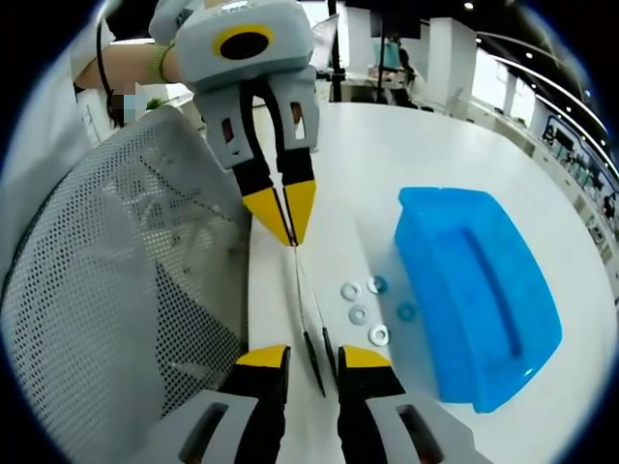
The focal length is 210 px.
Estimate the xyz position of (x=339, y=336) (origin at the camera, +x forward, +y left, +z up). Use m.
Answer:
(0.133, -0.020, -0.063)

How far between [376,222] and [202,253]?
6.59 inches

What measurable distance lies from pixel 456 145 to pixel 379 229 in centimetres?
39.3

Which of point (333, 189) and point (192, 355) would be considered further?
point (333, 189)

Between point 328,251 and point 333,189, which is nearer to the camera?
point 328,251

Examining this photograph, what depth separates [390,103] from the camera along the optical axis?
1.68 metres

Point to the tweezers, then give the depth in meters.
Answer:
(312, 362), 0.122 meters

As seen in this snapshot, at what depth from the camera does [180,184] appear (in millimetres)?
151

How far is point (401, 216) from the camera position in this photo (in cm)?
15.8

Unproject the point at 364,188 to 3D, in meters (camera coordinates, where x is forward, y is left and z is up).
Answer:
(0.236, -0.063, 0.072)

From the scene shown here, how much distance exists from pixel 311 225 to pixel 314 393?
5.82 inches

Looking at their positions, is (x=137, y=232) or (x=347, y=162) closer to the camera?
(x=137, y=232)

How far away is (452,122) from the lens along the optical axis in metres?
0.51

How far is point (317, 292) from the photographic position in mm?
155

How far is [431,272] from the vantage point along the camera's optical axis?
120 mm

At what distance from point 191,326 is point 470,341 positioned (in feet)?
0.61

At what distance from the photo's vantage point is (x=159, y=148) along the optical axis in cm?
12.9

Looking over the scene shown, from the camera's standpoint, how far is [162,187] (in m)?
0.13
